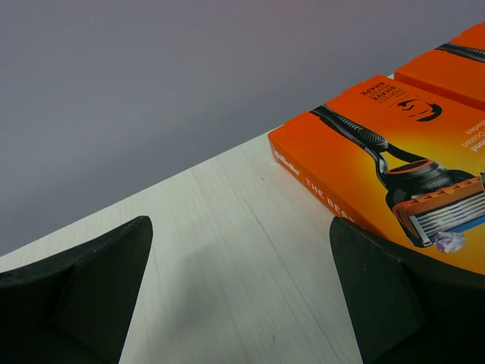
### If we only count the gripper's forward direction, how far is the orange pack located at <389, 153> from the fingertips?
approximately 32 mm

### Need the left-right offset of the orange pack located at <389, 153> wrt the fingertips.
83 mm to the right

